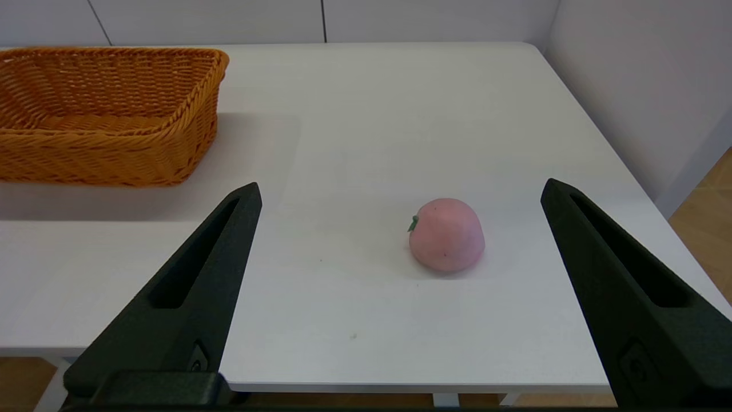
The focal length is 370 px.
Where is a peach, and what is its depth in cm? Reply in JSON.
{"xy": [446, 234], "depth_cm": 27.0}
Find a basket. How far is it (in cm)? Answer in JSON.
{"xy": [108, 114], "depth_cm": 48.2}
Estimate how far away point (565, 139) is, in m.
0.427
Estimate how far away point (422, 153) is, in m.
0.412
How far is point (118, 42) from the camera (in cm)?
67.7
